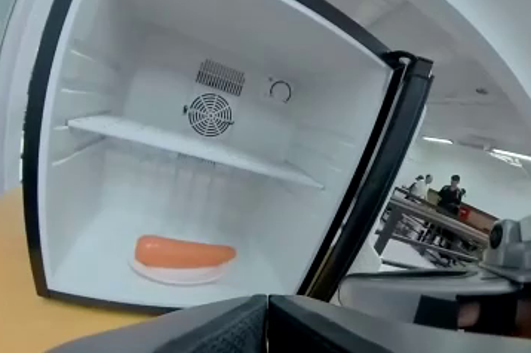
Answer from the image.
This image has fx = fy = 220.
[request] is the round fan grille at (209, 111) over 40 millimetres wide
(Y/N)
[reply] Y
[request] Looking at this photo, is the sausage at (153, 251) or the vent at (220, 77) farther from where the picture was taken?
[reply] the vent
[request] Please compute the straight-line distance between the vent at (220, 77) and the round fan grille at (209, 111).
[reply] ~69 millimetres
